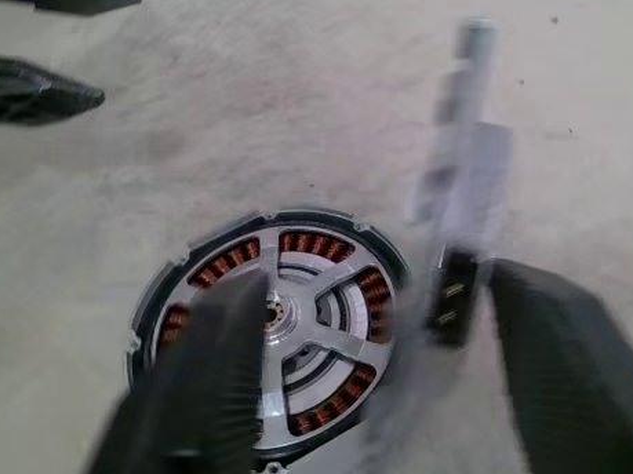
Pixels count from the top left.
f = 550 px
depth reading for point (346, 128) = 0.257 m
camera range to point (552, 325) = 0.075 m
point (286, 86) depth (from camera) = 0.288 m
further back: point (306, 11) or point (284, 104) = Point (306, 11)
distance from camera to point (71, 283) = 0.233 m
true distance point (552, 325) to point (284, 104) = 0.224 m
